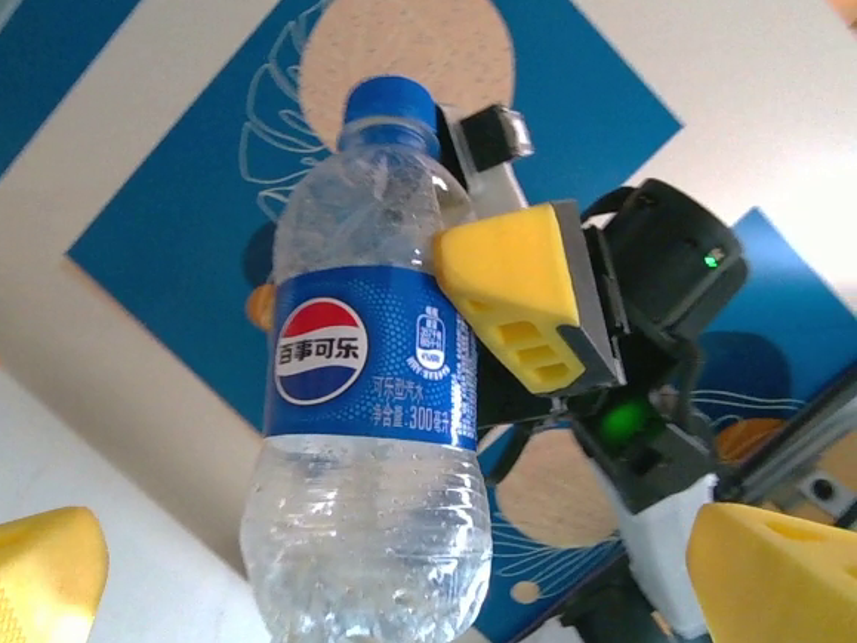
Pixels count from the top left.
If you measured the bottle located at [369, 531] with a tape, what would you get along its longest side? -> 153 mm.
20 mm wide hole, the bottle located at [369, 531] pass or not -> No.
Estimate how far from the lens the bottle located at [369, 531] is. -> 127 mm.
